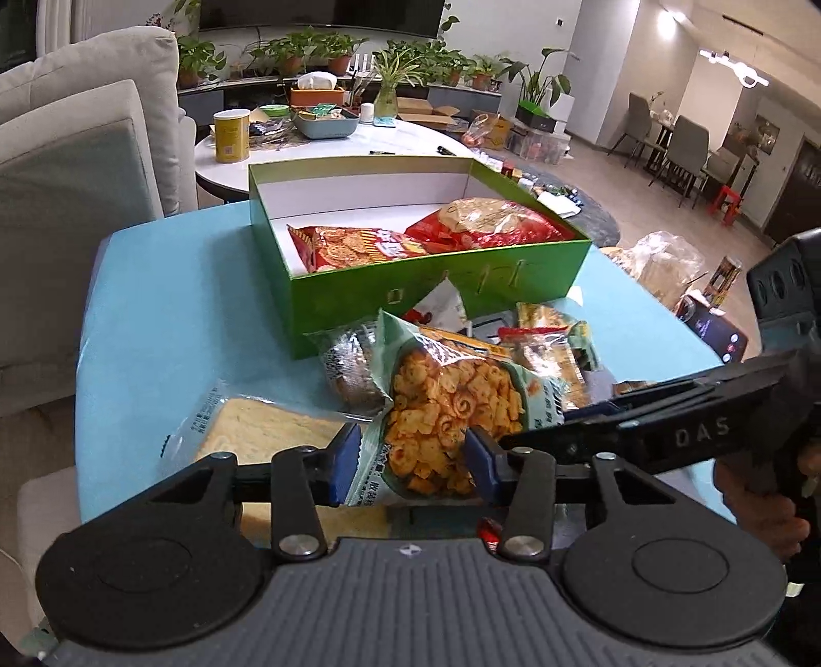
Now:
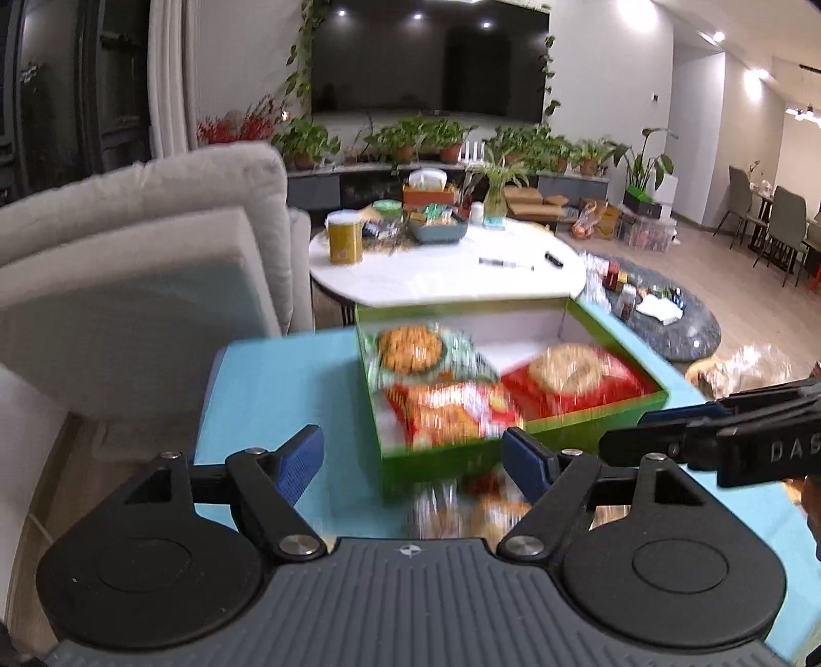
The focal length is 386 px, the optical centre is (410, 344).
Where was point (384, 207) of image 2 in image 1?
[271, 109]
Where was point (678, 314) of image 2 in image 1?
[575, 210]
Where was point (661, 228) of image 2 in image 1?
[554, 141]
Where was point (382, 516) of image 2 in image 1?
[295, 372]
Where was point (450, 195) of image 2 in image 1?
[340, 94]
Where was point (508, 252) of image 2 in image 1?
[400, 146]
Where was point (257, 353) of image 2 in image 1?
[144, 232]
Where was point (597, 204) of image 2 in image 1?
[488, 116]
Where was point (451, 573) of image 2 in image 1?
on the gripper
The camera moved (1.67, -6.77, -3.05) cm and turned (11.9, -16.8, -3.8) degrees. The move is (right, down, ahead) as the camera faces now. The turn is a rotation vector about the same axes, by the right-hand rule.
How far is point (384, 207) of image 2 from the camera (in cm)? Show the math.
Match in image 1: (271, 109)
Lens distortion: too large to triangulate
Depth ≈ 116.8 cm
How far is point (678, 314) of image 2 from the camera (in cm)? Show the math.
Match in image 1: (575, 210)
Lens distortion: too large to triangulate
Depth ≈ 91.7 cm
